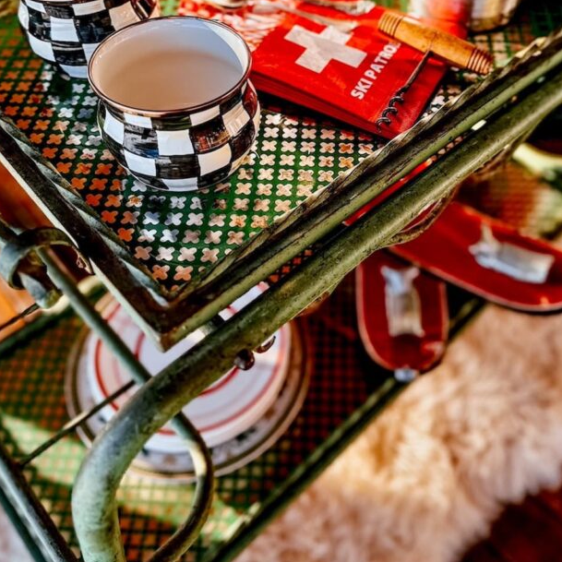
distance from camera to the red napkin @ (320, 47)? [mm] approximately 764 millimeters
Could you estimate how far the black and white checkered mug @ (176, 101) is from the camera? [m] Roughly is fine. approximately 0.73 meters
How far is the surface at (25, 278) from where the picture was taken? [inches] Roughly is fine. approximately 26 inches
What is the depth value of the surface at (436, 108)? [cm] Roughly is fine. approximately 75 centimeters
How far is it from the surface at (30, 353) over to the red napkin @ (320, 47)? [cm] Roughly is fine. approximately 52 centimeters
